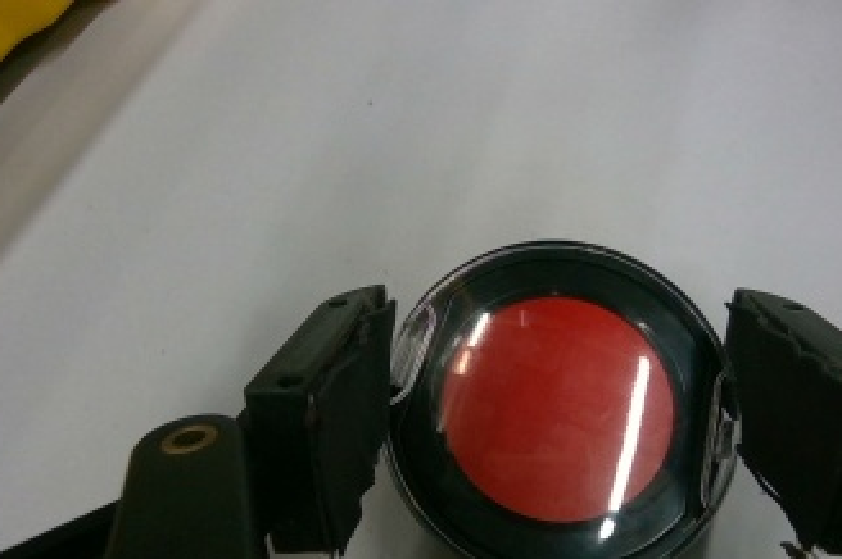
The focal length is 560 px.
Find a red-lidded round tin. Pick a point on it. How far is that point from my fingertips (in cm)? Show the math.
Where the fingertips would meet: pixel (556, 340), depth ≈ 11.2 cm
Red-lidded round tin: pixel (558, 429), depth ≈ 8.0 cm
Forward = object depth - fingertip depth = 8.0 - 11.2 = -3.2 cm
Right of the fingertips ≈ -0.3 cm
Down from the fingertips ≈ 1.1 cm
Total distance = sqrt(forward^2 + right^2 + down^2) = sqrt((-3.2)^2 + (-0.3)^2 + 1.1^2) = 3.4 cm
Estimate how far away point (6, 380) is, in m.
0.119
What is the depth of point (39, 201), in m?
0.139
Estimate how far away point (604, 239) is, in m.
0.130
